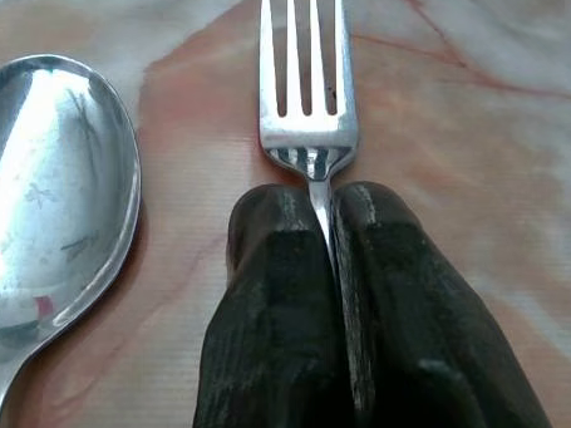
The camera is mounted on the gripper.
Are the camera and the fork at pixel x=309, y=133 separated by more than 6.4 inches?
a) No
b) Yes
a
Find the distance between the spot at x=193, y=142 and the fork at pixel x=309, y=133. [inches]
1.2 inches
Tell which is farther away: the spot at x=508, y=75 or the spot at x=531, y=210.
a) the spot at x=531, y=210
b) the spot at x=508, y=75
b
Distance of the spot at x=20, y=62 from the lens?
a) 4.3 inches
b) 0.9 inches
c) 1.5 inches
d) 2.5 inches
a
how far away is the spot at x=242, y=133 from the camera in this shot
a) 7.3 inches
b) 4.6 inches
c) 2.9 inches
b
Estimate how far from the lens the spot at x=252, y=45 is.
a) 11.6 inches
b) 5.4 inches
c) 25.0 inches
d) 54.1 inches
b
How far from the camera would you say the spot at x=439, y=186 is?
a) 10.9 inches
b) 4.7 inches
c) 7.2 inches
b
